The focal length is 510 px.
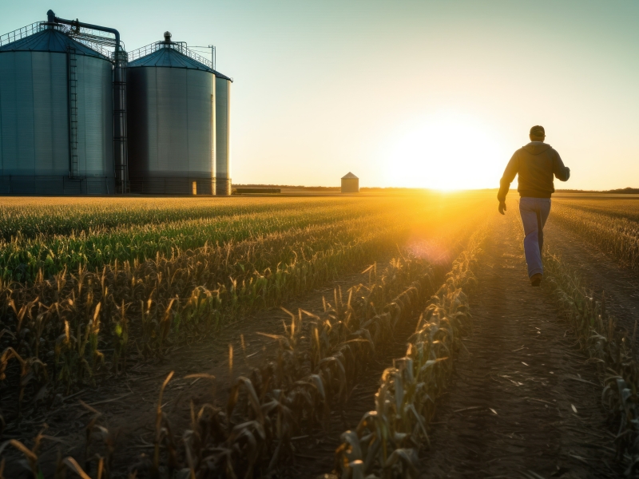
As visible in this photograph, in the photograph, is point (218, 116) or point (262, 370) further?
point (218, 116)

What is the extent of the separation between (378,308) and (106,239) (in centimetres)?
829

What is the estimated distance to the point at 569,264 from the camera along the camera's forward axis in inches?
495

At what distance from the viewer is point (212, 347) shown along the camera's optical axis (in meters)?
6.34

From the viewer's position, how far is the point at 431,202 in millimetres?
58635

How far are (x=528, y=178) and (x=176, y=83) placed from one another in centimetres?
4488

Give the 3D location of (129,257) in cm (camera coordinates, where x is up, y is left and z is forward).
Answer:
(-38, 398, 1079)

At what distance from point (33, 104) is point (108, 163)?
7.49 m

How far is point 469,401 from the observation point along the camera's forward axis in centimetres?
462

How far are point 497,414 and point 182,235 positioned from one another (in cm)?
1123

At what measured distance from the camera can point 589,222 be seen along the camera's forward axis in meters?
23.5

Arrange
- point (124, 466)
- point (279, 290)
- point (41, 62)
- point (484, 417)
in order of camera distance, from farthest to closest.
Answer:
point (41, 62) → point (279, 290) → point (484, 417) → point (124, 466)

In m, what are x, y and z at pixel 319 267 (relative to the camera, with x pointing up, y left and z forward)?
(-0.59, 0.01, 10.53)

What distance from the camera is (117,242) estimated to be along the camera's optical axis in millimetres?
12281

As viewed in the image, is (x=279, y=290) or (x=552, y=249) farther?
(x=552, y=249)

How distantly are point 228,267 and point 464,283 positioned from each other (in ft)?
14.0

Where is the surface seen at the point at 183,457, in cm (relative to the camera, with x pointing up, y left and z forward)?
(-152, 94, 356)

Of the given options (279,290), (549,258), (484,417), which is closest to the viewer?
(484,417)

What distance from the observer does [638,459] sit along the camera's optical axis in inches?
127

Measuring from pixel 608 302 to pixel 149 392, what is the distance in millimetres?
7558

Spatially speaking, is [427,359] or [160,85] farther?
[160,85]

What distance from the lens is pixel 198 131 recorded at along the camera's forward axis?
161 feet

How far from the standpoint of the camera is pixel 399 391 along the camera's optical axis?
3.22 meters
